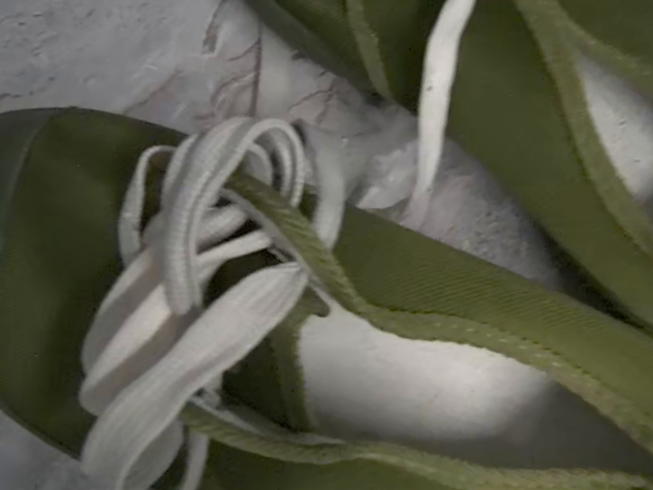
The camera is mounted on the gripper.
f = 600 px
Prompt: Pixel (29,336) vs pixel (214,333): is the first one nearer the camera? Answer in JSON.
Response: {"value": false}

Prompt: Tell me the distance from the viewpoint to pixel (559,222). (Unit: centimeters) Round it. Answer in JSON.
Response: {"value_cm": 16}

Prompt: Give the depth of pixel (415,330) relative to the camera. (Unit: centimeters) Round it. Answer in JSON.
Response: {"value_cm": 15}

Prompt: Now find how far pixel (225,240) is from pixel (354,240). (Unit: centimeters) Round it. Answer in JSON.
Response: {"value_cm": 3}

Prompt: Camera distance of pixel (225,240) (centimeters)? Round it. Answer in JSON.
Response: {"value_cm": 16}

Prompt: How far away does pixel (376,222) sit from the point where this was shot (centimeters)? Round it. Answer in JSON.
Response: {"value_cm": 17}

